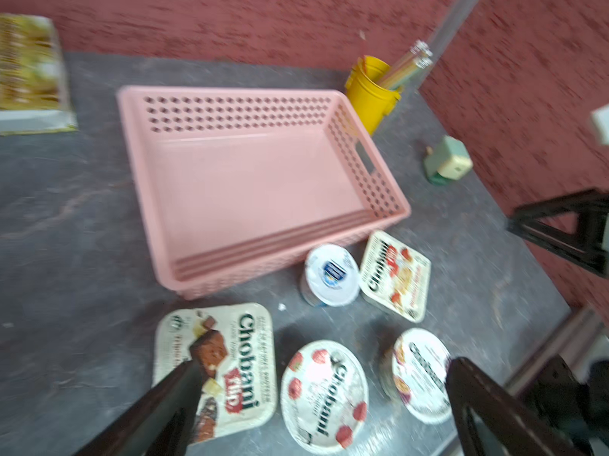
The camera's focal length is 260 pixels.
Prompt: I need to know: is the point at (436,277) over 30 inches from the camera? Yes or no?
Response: no

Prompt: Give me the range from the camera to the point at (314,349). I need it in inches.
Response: around 11.1 inches

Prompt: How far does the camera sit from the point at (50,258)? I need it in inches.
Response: around 11.9 inches

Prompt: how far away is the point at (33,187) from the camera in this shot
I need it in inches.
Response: around 13.0 inches

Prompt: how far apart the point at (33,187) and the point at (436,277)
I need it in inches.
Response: around 23.1 inches

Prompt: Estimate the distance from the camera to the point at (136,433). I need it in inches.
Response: around 2.7 inches

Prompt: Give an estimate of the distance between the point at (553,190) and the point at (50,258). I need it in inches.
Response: around 35.6 inches

